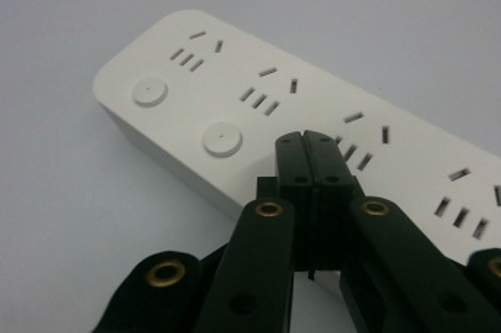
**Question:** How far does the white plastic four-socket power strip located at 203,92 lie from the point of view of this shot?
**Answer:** 5.2 in.

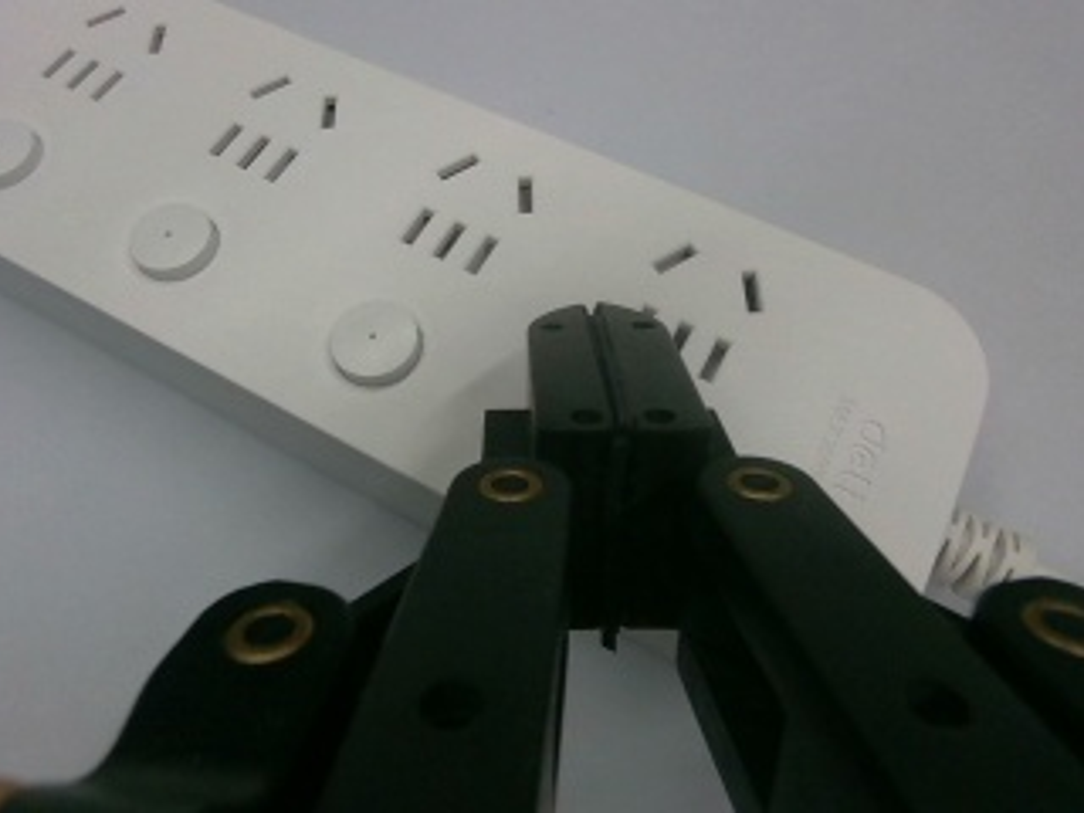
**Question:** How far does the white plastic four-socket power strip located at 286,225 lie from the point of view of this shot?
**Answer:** 4.9 in.

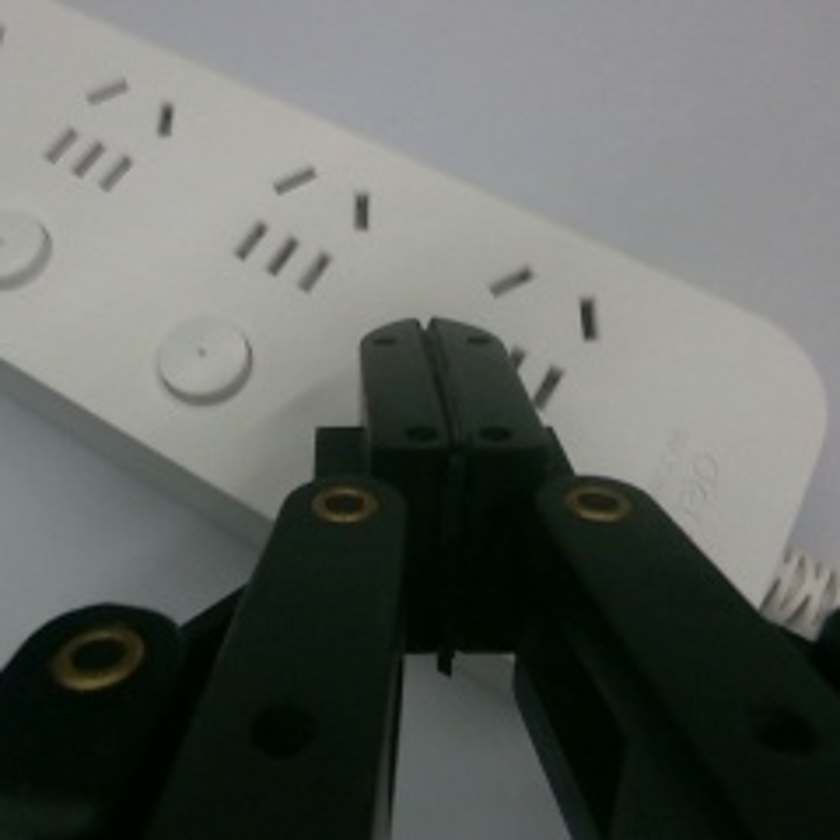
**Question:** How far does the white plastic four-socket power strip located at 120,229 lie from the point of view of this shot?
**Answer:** 5.1 in.

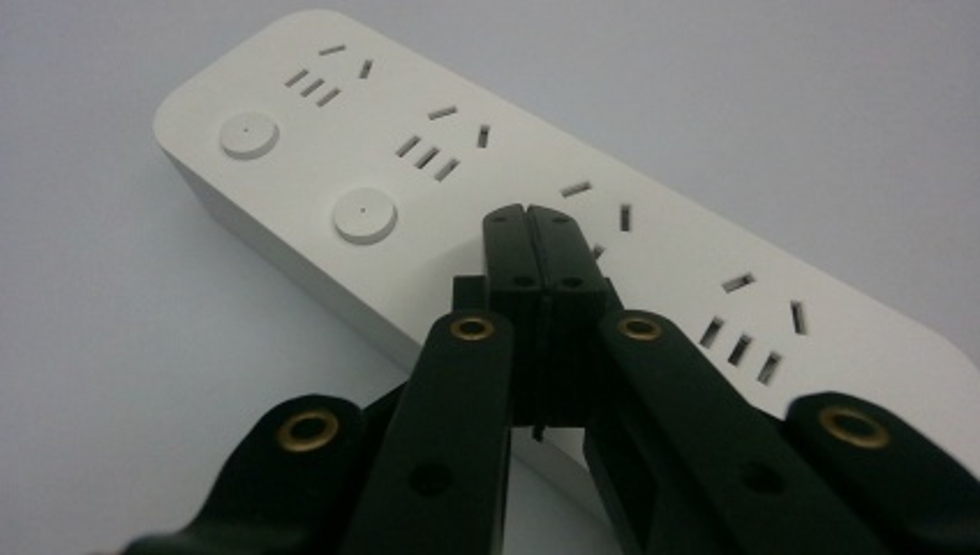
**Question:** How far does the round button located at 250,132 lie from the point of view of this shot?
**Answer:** 5.0 in.

